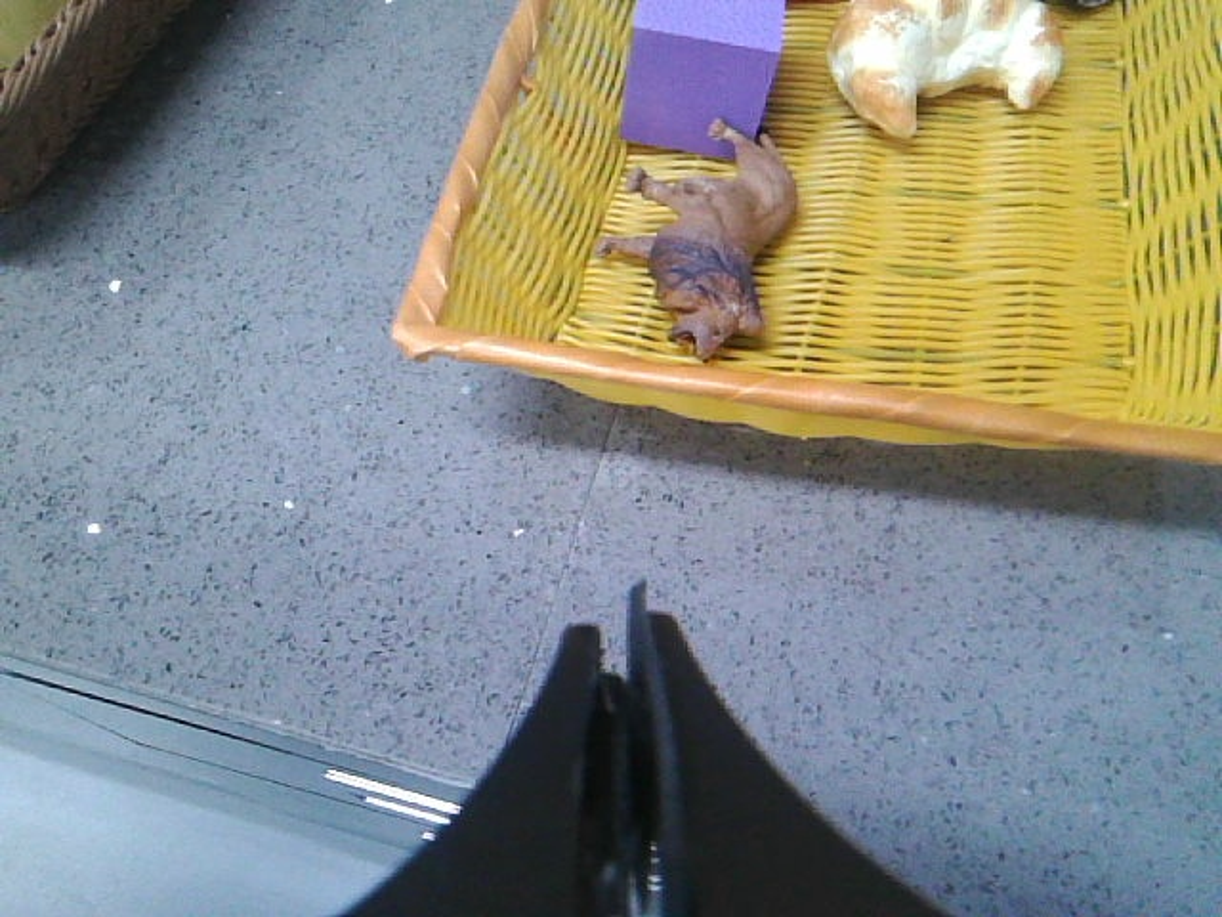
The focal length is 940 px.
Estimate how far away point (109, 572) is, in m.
0.345
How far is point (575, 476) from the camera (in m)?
0.353
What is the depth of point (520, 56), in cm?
38.5
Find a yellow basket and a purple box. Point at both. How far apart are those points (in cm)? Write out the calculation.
Yellow basket: pixel (1003, 276), depth ≈ 37.6 cm
Purple box: pixel (701, 65), depth ≈ 37.8 cm
Gap across the image ≈ 14.6 cm
Depth gap = 37.8 - 37.6 = 0.2 cm
Distance = sqrt(gap across the image^2 + depth gap^2) = sqrt(14.6^2 + 0.2^2) = 14.6 cm
